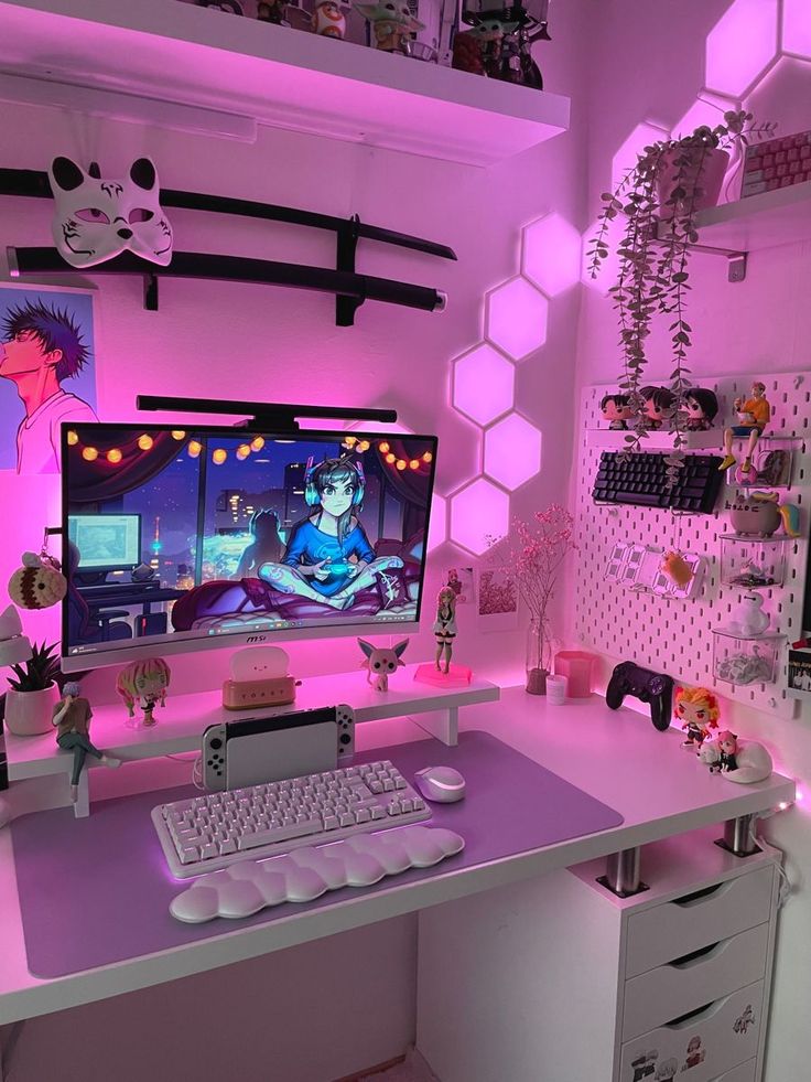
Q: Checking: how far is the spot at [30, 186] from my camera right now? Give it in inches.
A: About 70.1 in from the camera.
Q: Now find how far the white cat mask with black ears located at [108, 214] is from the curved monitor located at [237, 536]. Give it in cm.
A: roughly 53.4 cm
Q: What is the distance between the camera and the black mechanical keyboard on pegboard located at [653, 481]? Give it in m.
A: The camera is 2.155 m from the black mechanical keyboard on pegboard located at [653, 481].
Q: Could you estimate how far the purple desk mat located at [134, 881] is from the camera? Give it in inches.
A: It's 63.0 in away.
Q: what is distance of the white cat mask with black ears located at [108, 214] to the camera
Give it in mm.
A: The white cat mask with black ears located at [108, 214] sits about 1752 mm away.
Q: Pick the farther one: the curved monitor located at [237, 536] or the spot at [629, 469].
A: I think the spot at [629, 469].
